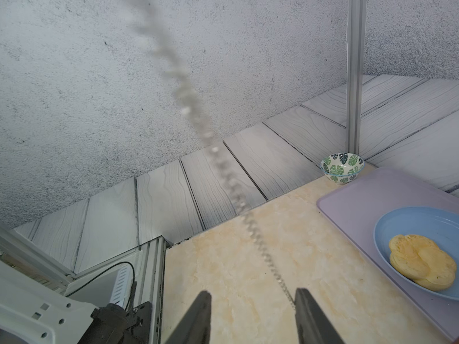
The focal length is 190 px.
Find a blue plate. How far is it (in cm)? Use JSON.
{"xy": [447, 224], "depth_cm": 39.6}
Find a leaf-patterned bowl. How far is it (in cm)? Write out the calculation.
Location: (341, 166)
Edge pixels: (331, 154), (355, 178)
Span in pixels = sqrt((355 - 331)^2 + (178 - 154)^2) = 34 px
Real span: about 11.0 cm
Distance from the camera = focal length * real span / span in pixels = 190 * 11.0 / 34 = 61.5 cm
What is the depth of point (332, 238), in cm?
45.6
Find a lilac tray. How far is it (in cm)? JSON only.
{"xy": [387, 190], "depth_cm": 51.2}
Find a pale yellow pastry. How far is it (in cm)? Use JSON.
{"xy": [420, 261], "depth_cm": 33.6}
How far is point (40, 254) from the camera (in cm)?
47.5
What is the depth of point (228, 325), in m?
0.380
